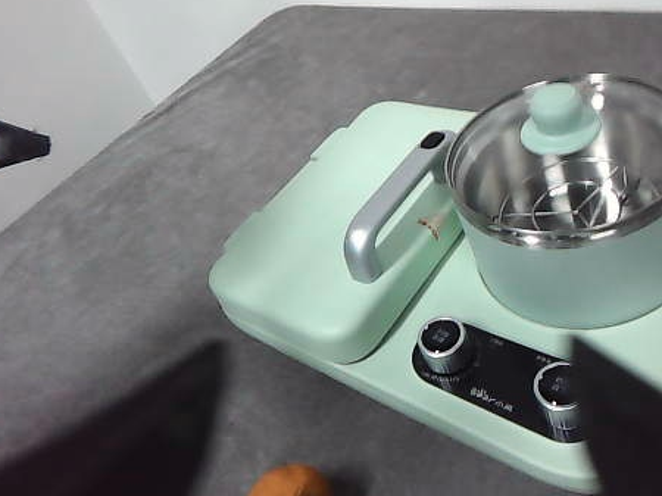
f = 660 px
Suppose the mint-green knob moved straight down the image without any sideways drift. Would it end up in the right half of the frame? Answer in JSON.
=> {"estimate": "yes"}
Someone sharing the camera's viewpoint is told to glance toward the mint-green knob. With 12 o'clock straight ahead, should they glance nearer 3 o'clock or 9 o'clock? Answer in JSON.
=> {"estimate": "3 o'clock"}
If you were moving the lid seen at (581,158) instead, would you move it right or left, as the camera sees it, to put it dead centre? Answer in JSON.
=> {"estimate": "left"}
To push the lid aside, should the gripper travel along the right or left part of the frame? Answer in JSON.
=> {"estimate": "right"}
